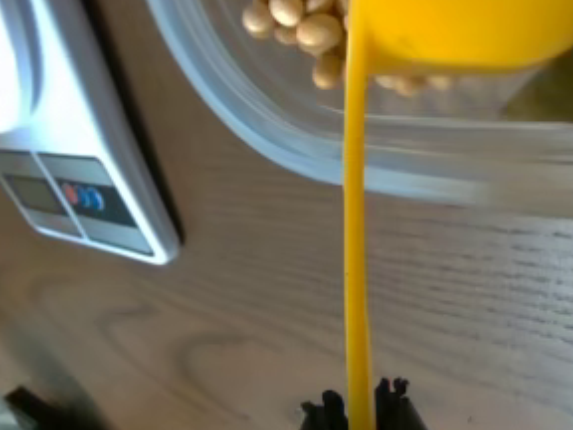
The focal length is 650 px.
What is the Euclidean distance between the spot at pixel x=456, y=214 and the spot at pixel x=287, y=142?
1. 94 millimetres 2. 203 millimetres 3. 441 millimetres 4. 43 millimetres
1. 94 millimetres
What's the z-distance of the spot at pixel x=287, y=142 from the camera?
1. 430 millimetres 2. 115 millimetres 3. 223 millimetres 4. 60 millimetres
2. 115 millimetres
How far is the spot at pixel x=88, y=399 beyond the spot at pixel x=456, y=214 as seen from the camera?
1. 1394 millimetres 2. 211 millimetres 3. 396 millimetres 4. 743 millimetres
3. 396 millimetres
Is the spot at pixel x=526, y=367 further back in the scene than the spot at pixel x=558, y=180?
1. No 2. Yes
2. Yes
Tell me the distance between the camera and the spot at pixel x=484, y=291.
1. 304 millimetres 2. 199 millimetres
2. 199 millimetres
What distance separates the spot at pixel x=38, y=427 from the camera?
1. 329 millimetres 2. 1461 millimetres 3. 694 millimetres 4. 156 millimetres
3. 694 millimetres
